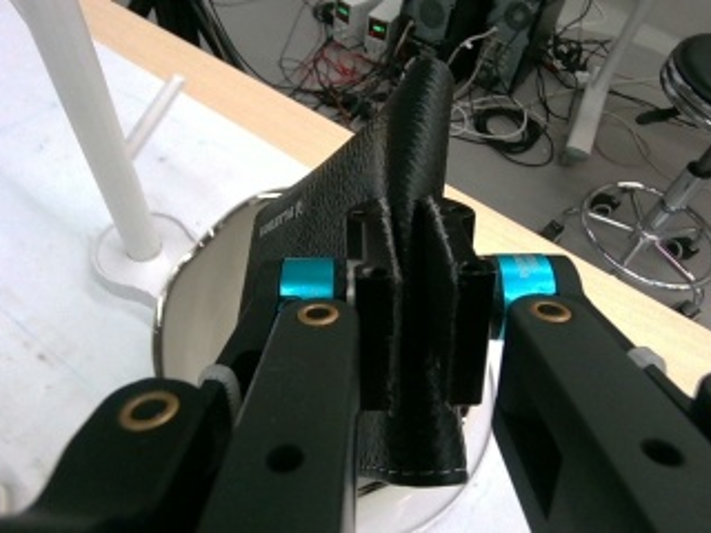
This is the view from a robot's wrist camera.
wallet position in the image:
(x=385, y=189)
Euclidean distance point (x=218, y=238) to point (x=709, y=189):
5.6 feet
front-most of point (x=658, y=29), point (x=307, y=283):
point (x=307, y=283)
